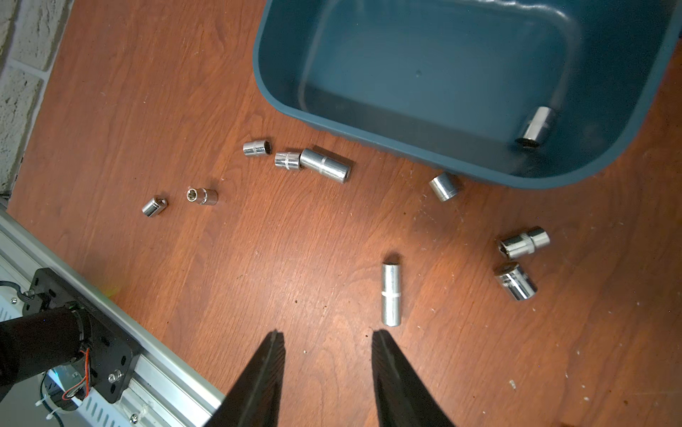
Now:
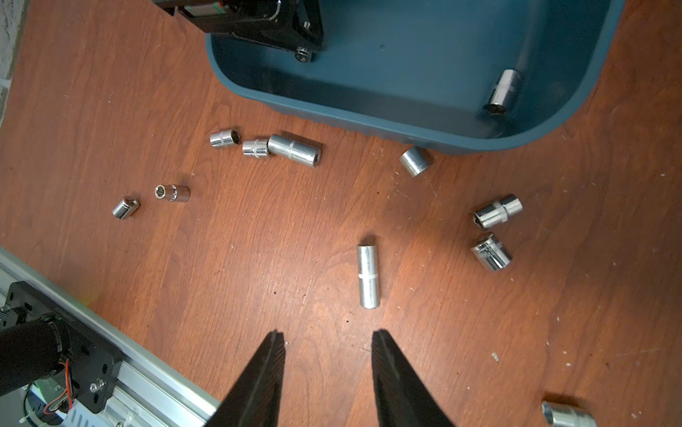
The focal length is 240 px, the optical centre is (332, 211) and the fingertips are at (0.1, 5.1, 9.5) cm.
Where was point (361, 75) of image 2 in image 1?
[394, 99]
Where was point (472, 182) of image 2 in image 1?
[500, 211]
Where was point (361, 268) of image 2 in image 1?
[384, 286]
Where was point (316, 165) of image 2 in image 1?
[345, 182]
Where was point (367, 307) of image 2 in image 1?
[388, 324]
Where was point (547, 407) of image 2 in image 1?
out of view
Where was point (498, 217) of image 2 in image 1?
[525, 248]
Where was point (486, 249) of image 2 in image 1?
[511, 279]
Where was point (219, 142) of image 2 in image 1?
[252, 151]
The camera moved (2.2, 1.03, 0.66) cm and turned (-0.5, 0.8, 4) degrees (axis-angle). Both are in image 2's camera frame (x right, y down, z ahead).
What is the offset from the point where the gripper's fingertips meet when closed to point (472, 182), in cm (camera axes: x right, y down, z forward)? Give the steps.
Same point in image 1: (500, 211)
Lens distortion: small
With the camera's turn undone = (500, 211) rotated by (0.5, -0.8, -4) degrees = (495, 197)
Disparity in x = 495 - 472 = 23 px
Pixels from centre = 495 - 332 = 163 px
Depth = (focal length × move right - pixels from centre × move ahead) / disparity = (240 × 2.2 - 163 × 0.66) / 23 = (528 - 107.58) / 23 = 420.42 / 23 = 18.3 cm
Right of the camera = (x - centre x) × depth / focal length = (472 - 332) × 18.3 / 240 = 10.7 cm
Down from the camera = (y - centre y) × depth / focal length = (182 - 211) × 18.3 / 240 = -2.2 cm
From the fingertips = (right, down, depth) - fingertips = (10.7, -2.2, 18.3) - (0.1, 5.1, 9.5) = (10.6, -7.3, 8.8) cm
Would closing now pinch that exact spot? no
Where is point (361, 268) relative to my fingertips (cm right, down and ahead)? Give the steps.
Same point in image 1: (384, 286)
Lens distortion: small
With the camera's turn undone = (384, 286) rotated by (0.5, -0.8, -4) degrees = (385, 280)
Disparity in x = 385 - 361 = 24 px
Pixels from centre = 385 - 332 = 53 px
Depth = (focal length × move right - pixels from centre × move ahead) / disparity = (240 × 2.2 - 53 × 0.66) / 24 = (528 - 34.98) / 24 = 493.02 / 24 = 20.5 cm
Right of the camera ≈ 2.4 cm
Down from the camera ≈ 4.6 cm
From the fingertips = (right, down, depth) - fingertips = (2.4, 4.6, 20.5) - (0.1, 5.1, 9.5) = (2.3, -0.5, 11.0) cm
Would closing now pinch that exact spot? no
